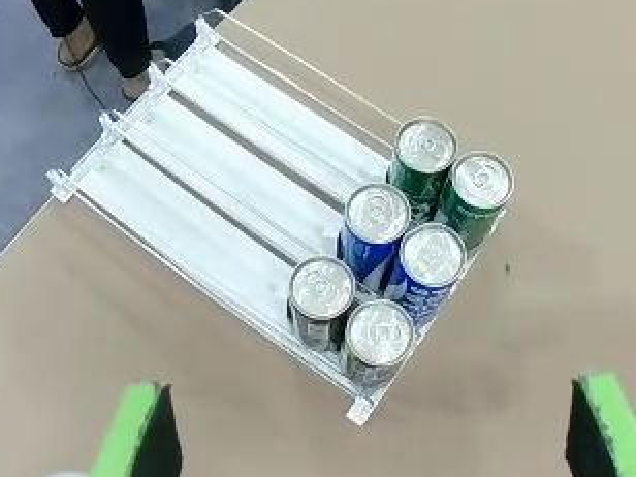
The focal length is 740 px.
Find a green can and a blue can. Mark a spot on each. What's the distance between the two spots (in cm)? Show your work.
Green can: at (480, 186), depth ≈ 59.5 cm
Blue can: at (378, 211), depth ≈ 57.8 cm
Gap across the image ≈ 8.4 cm
Depth gap = 59.5 − 57.8 = 1.7 cm
Straight-line distance = √(gap across the image² + depth gap²) = √(8.4² + 1.7²) = 8.6 cm
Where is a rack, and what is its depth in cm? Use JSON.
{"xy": [232, 170], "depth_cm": 73.1}
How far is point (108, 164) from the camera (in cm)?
72.0
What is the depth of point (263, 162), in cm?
74.2
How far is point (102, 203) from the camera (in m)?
0.70
